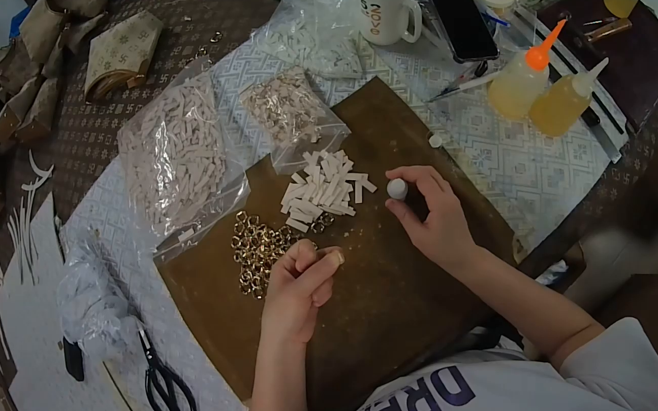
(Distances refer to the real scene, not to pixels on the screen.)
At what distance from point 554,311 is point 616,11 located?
639 millimetres

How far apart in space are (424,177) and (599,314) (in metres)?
1.56

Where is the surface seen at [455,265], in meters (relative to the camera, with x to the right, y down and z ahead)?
(0.141, 0.069, 0.328)

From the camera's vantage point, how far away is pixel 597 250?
973 millimetres

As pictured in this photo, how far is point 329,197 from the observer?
407mm

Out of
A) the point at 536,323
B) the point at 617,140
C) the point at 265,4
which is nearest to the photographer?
the point at 536,323

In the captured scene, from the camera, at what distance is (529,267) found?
360 millimetres

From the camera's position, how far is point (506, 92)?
0.37 m

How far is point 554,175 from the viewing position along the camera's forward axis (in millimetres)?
371

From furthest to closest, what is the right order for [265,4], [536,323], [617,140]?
[265,4] > [617,140] > [536,323]

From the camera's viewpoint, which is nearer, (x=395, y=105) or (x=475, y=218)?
(x=475, y=218)

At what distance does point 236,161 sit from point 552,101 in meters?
0.46

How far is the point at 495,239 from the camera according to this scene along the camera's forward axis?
370mm

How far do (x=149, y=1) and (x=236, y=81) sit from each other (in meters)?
0.51

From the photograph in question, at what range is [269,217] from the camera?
16.48 inches

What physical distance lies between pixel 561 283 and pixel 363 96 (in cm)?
83.1

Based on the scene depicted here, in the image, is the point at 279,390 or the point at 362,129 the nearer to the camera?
the point at 279,390

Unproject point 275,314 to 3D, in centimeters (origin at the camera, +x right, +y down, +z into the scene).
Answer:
(-5.8, 11.2, 31.0)

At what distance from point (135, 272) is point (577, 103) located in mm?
723

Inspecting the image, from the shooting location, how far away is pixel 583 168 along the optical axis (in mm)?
361

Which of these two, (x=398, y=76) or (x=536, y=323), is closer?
(x=536, y=323)

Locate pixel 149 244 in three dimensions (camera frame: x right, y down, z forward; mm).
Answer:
(-297, 67, 451)

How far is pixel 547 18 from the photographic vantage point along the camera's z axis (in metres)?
0.39
